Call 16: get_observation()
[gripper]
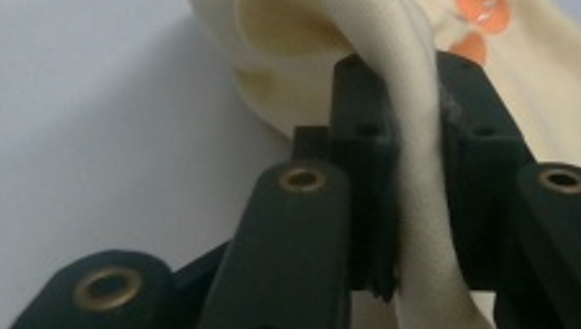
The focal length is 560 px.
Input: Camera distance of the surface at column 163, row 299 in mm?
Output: It's about 66 millimetres away.
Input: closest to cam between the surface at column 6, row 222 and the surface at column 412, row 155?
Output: The surface at column 412, row 155, it seems.
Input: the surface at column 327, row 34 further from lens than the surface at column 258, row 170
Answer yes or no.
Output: No.
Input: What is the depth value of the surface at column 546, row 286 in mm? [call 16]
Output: Close to 67 millimetres.
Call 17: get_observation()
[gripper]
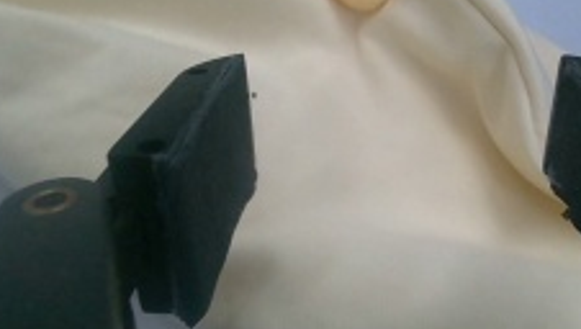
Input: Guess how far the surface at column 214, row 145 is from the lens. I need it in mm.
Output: About 94 millimetres from the camera.
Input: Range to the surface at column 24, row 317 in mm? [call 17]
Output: Somewhere near 61 millimetres.
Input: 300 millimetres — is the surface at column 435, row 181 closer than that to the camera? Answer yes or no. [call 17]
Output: Yes.
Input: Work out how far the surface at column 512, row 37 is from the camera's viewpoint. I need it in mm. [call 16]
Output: That's 274 millimetres.
